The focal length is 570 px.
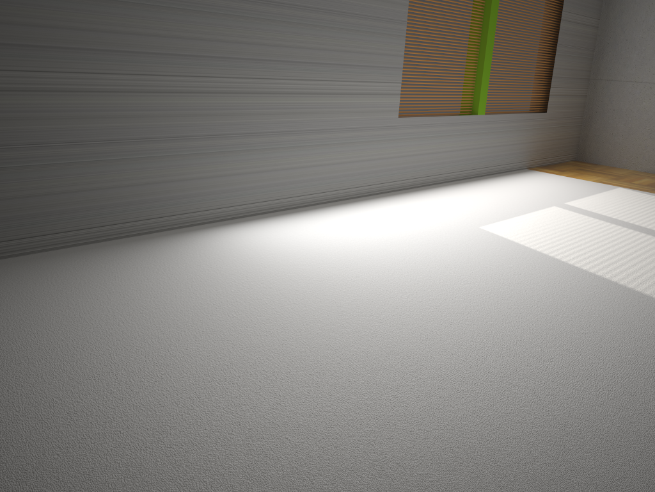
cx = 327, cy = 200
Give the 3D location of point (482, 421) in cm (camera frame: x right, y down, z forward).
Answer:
(51, 72, 185)

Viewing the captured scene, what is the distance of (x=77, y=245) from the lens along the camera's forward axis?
3.21 metres

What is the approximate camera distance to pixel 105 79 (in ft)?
10.2

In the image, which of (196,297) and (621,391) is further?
(196,297)

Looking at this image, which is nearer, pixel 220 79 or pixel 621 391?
pixel 621 391

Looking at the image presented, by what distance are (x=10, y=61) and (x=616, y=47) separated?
273 inches

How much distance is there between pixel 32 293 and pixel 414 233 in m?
2.34

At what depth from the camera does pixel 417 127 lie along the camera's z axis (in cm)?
513

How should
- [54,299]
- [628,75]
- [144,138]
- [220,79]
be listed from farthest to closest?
[628,75] > [220,79] > [144,138] > [54,299]

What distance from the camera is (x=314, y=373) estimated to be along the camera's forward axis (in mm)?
2063

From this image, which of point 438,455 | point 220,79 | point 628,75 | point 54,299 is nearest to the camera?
point 438,455

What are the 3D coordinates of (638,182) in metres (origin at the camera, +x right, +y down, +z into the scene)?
(3.51, -0.21, 6.37)

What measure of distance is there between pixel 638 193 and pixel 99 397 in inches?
218

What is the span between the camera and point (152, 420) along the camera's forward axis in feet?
5.72

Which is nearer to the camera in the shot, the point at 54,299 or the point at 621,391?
the point at 621,391

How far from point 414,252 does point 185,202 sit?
1487 mm

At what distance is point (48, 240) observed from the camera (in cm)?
309

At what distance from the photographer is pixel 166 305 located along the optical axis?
254 centimetres

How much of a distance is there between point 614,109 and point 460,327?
593 cm

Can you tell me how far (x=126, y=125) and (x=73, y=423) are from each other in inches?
76.2

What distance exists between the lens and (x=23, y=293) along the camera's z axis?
2563 millimetres

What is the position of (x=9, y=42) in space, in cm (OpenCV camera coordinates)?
(-155, -77, 276)

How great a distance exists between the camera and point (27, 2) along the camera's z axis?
9.10 ft
